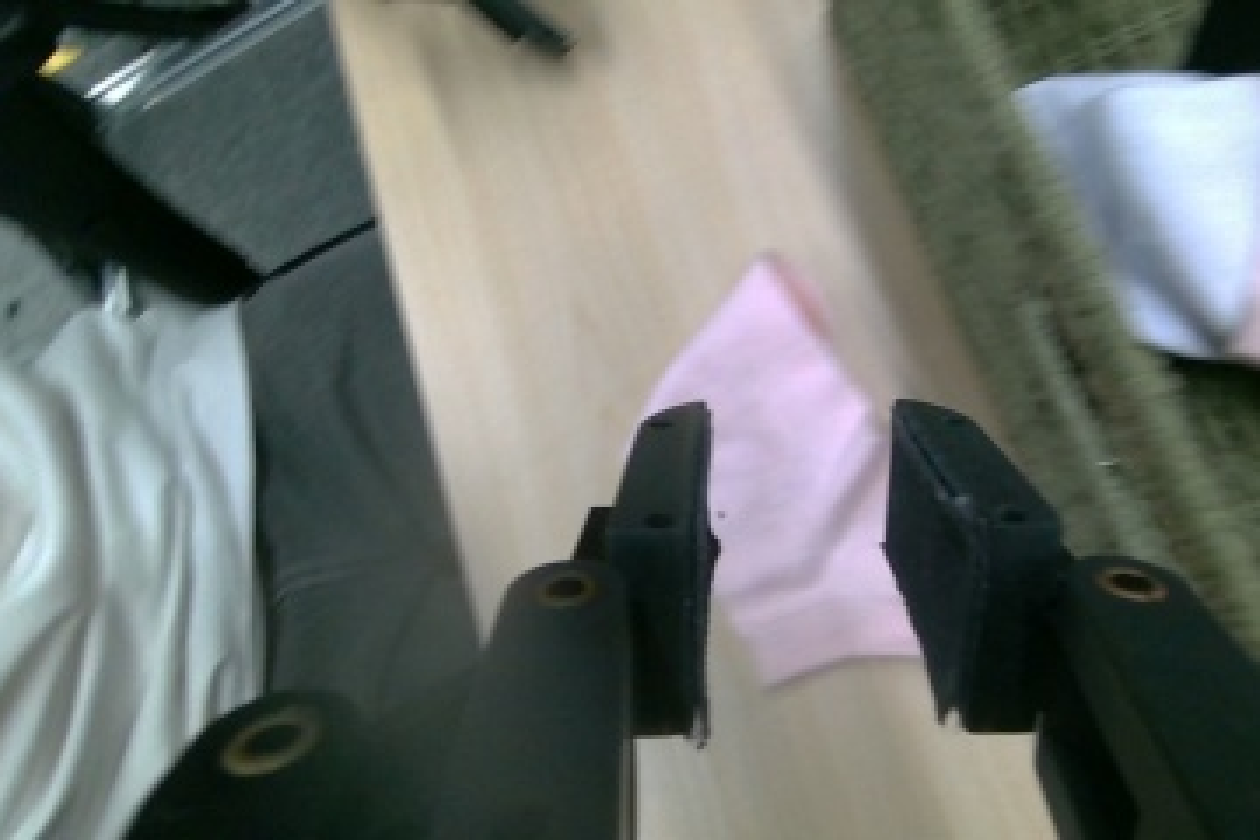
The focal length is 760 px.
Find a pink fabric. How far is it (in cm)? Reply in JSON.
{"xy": [799, 463], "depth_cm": 25.7}
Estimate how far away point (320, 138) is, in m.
1.188
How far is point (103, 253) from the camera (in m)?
0.485
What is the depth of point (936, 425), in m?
0.097
